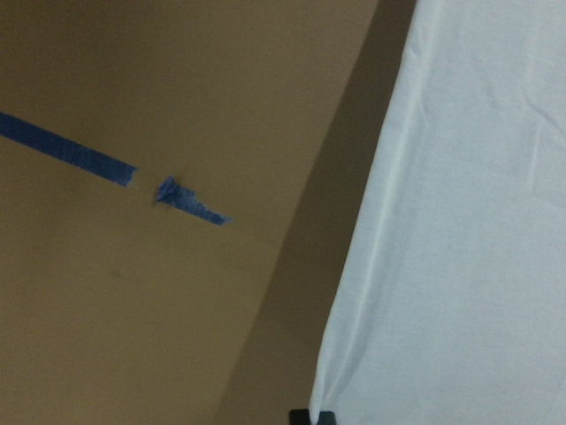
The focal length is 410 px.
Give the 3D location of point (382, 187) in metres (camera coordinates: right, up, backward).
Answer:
(0.047, 0.013, -0.194)

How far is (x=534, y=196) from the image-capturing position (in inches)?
7.70

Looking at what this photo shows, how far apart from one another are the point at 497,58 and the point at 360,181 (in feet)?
0.28

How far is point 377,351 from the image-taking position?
20.0 cm

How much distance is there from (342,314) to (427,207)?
6.5 centimetres

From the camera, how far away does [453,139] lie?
193mm

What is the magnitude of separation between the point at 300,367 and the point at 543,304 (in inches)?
4.90

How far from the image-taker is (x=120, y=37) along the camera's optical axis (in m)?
0.19

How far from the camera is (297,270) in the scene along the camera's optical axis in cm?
19.6

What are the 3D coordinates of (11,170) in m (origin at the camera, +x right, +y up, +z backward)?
(-0.126, 0.021, -0.190)

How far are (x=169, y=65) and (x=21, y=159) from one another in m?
0.08

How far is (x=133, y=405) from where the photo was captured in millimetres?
200

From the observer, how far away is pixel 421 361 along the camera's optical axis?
0.20 metres

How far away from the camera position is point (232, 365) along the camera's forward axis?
199 millimetres

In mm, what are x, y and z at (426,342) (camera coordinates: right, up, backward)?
(70, -62, -201)

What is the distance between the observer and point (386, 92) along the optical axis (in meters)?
0.19

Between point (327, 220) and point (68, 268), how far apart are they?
124 millimetres
